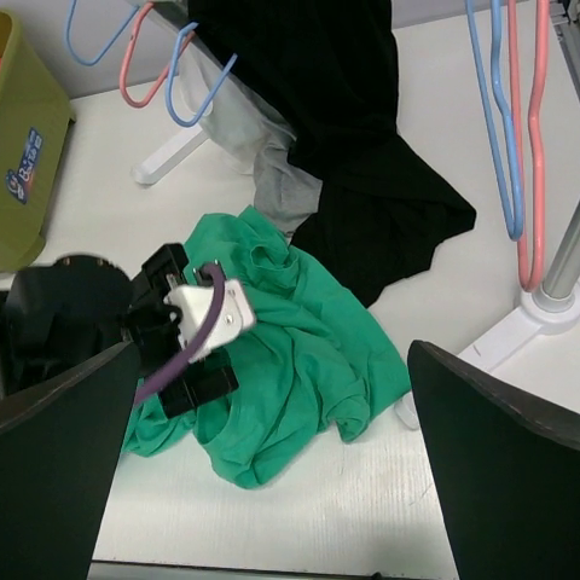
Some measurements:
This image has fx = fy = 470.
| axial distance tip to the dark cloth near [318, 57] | 34.8 centimetres |
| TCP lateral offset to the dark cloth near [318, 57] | Right 3.9 centimetres |
